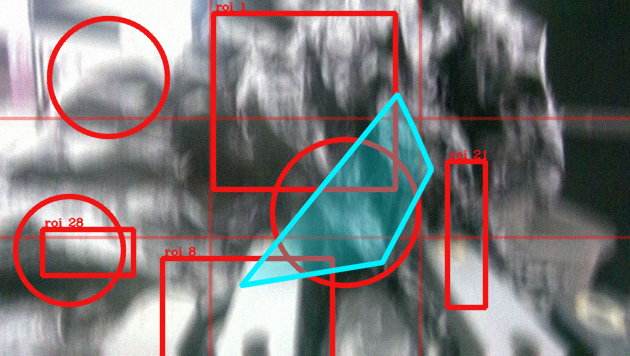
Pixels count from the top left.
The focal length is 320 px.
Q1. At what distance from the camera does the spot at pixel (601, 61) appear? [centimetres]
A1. 99.0cm.

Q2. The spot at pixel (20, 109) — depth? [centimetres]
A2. 136.3cm.

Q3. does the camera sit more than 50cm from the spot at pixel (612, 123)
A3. Yes.

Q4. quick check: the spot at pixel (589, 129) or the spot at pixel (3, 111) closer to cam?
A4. The spot at pixel (589, 129).

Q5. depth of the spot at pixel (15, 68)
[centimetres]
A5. 133.0cm.

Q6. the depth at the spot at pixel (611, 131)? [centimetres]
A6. 97.0cm.

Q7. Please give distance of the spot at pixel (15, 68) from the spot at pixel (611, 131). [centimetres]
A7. 219.3cm.

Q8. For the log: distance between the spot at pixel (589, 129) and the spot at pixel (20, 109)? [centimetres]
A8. 214.9cm.

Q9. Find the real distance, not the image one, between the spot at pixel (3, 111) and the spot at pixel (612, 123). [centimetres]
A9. 221.5cm.

